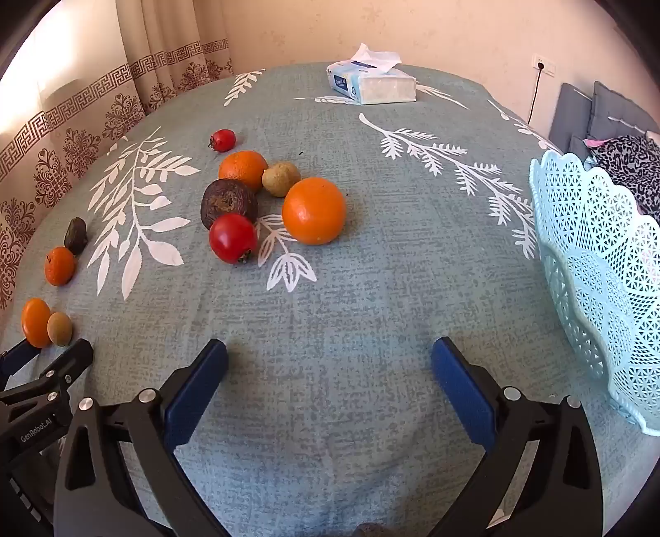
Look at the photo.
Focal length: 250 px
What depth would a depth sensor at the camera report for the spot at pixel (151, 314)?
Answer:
approximately 126 millimetres
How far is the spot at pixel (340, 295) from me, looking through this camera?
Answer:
approximately 129 millimetres
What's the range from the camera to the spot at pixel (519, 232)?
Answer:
approximately 146 millimetres
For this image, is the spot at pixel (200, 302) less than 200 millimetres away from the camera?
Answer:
yes
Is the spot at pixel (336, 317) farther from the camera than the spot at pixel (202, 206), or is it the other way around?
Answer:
the spot at pixel (202, 206)
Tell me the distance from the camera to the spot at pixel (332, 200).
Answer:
approximately 134 millimetres
